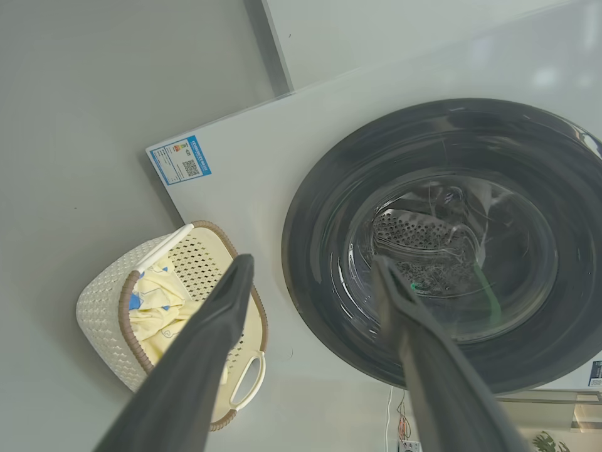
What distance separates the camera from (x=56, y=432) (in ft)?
1.223

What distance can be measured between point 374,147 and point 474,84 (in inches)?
5.04

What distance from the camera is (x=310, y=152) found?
0.427m

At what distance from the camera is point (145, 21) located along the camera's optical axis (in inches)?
23.40

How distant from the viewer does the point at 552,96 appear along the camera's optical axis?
0.311m

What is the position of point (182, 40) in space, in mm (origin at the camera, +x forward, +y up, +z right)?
(683, 421, -269)

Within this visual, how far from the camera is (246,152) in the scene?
458mm

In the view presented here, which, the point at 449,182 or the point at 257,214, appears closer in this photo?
the point at 449,182

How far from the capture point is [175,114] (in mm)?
635

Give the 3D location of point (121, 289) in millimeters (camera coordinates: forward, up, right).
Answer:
(351, -72, -204)

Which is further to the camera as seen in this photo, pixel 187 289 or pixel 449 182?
pixel 187 289

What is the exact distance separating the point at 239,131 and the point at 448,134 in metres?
0.279

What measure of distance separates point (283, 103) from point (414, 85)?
166mm

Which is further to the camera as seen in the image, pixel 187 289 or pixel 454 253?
pixel 187 289

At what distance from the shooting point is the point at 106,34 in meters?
0.513

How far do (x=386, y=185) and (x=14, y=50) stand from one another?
523 mm

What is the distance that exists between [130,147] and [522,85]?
0.573 metres

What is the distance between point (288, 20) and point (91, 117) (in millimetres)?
655

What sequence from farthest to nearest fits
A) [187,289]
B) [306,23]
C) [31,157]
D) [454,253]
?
[306,23], [187,289], [454,253], [31,157]

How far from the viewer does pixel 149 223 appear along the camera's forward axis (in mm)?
540

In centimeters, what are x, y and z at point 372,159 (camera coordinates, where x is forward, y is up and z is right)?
(38.4, 8.4, 9.0)

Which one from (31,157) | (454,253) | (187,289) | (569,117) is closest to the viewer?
(569,117)

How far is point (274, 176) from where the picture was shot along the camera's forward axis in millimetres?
464
